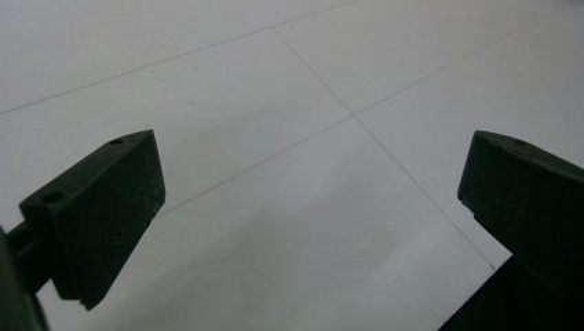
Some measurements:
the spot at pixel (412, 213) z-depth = 155 millimeters
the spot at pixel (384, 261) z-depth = 140 millimeters
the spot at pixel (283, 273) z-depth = 131 millimeters
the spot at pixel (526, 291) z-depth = 140 millimeters
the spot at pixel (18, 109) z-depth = 154 millimeters
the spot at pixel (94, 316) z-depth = 114 millimeters
